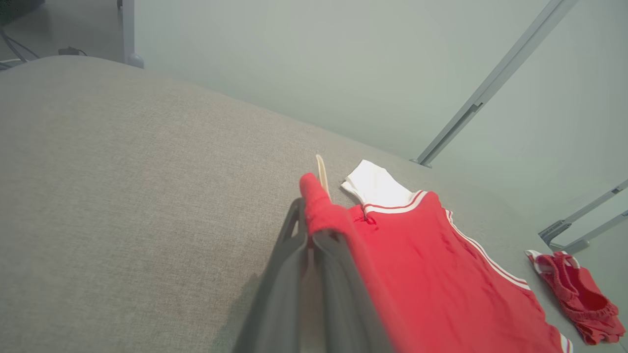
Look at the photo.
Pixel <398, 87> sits 75 centimetres from the camera.
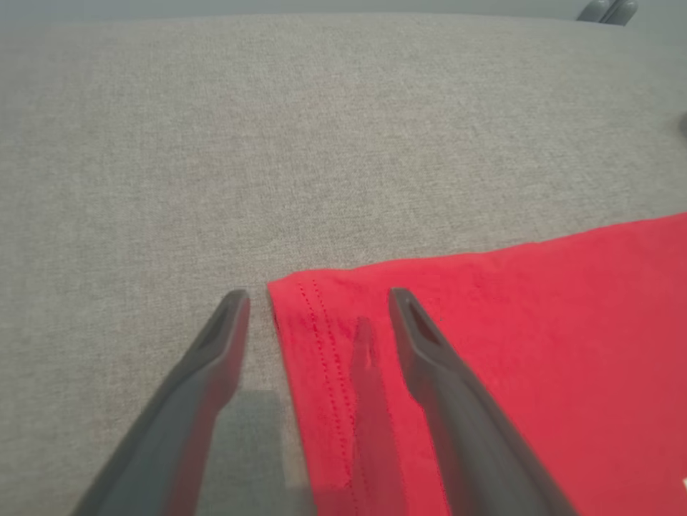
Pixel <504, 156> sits 20 centimetres from the camera.
